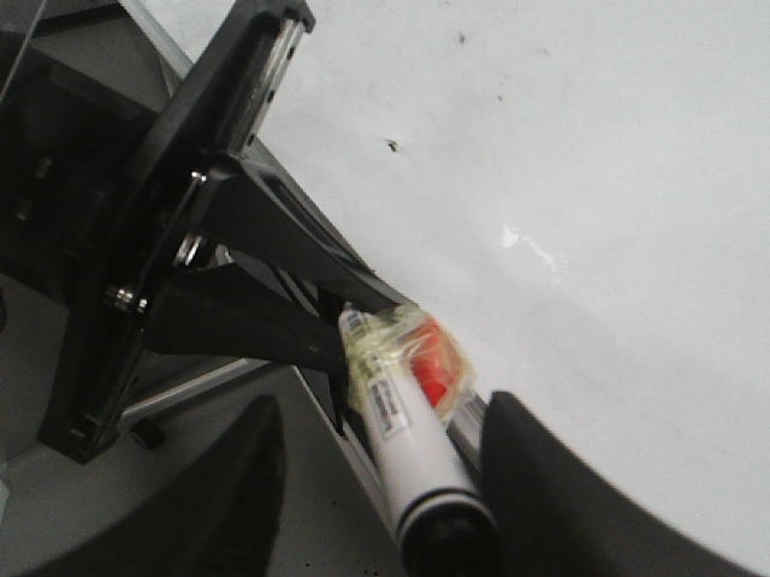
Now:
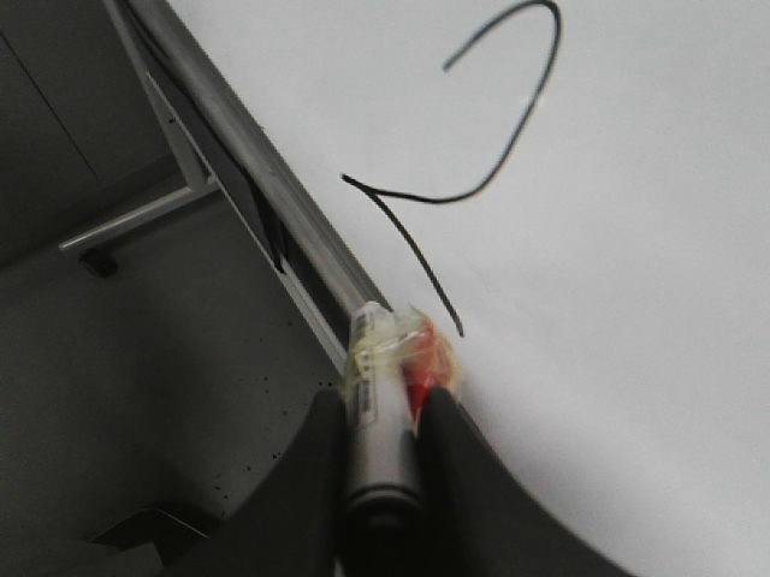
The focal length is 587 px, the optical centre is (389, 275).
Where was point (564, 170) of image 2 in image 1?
[676, 281]
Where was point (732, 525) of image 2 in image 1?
out of view
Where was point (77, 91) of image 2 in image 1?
hidden
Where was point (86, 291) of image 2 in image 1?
[131, 463]
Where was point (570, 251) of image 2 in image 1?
[692, 354]
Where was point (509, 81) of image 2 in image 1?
[612, 211]
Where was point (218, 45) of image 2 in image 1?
[332, 204]
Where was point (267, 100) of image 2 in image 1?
[378, 244]
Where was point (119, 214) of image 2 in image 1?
[175, 385]
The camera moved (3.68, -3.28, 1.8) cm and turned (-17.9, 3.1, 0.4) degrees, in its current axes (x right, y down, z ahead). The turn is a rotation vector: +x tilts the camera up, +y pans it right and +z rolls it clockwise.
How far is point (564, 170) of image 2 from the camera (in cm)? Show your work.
Same point in image 1: (676, 281)
Lens distortion: small
Without the rotation = (676, 281) rotated by (17.9, -3.1, -0.4) degrees = (649, 92)
Parallax in x = 649 - 564 = 85 px
Pixels from centre = 649 - 389 = 260 px
Depth = (focal length * move right - pixels from centre * move ahead) / parallax = (587 * 3.68 - 260 * 1.8) / 85 = (2160.16 - 468) / 85 = 1692.16 / 85 = 19.9 cm
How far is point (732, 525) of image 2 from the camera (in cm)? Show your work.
Same point in image 1: out of view, so can't triangulate
Depth by eye ~ 17.6 cm
